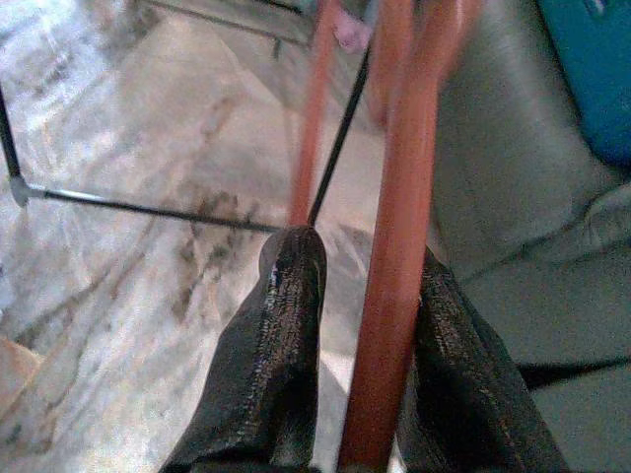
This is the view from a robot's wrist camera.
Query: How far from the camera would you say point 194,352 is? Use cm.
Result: 72.9 centimetres
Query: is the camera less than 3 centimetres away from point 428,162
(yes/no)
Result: no
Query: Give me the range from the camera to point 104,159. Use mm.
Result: 843 millimetres
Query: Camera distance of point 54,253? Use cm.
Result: 73.1 centimetres
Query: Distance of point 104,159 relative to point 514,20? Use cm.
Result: 88.2 centimetres
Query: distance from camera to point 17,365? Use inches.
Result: 25.1 inches
